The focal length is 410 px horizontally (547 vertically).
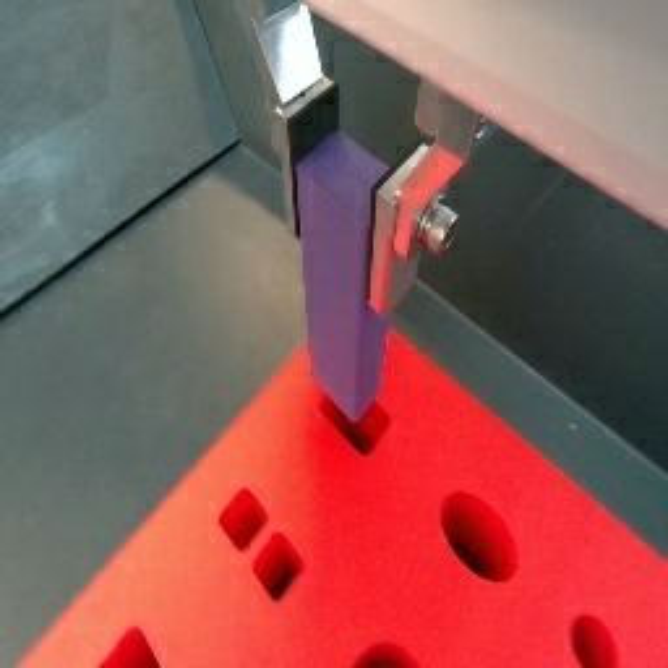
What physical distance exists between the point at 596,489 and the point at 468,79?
248 millimetres

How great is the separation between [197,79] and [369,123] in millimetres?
199

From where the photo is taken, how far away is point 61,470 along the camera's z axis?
26.7 cm

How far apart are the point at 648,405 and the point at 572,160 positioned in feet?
0.799

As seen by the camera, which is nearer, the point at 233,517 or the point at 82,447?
the point at 233,517

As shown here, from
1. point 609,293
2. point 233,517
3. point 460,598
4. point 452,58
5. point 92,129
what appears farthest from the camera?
point 92,129

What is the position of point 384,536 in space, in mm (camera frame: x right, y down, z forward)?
(28, 72, 192)

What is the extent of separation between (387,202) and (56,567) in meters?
0.253

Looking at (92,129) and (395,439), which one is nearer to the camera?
(395,439)

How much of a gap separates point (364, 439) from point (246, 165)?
0.269 m

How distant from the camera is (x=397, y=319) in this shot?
12.45 inches

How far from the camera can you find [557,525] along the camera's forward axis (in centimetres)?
19.0

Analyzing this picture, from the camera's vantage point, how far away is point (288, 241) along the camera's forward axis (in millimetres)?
363

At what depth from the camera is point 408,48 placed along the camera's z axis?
0.078 meters

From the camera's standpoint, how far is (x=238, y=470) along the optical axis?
0.210m

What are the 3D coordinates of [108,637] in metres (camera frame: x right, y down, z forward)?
(-0.095, 0.100, 0.176)

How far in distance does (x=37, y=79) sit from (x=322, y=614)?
0.400 m

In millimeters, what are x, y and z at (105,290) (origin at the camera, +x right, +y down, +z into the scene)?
(-187, -27, 343)

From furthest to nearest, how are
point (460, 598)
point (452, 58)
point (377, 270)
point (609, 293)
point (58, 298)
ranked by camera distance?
point (58, 298) → point (609, 293) → point (460, 598) → point (377, 270) → point (452, 58)

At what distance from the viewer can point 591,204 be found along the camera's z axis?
0.232 metres

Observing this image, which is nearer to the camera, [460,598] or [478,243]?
[460,598]

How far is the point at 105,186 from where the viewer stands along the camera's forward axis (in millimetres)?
372

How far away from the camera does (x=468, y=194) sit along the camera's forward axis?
0.919 ft
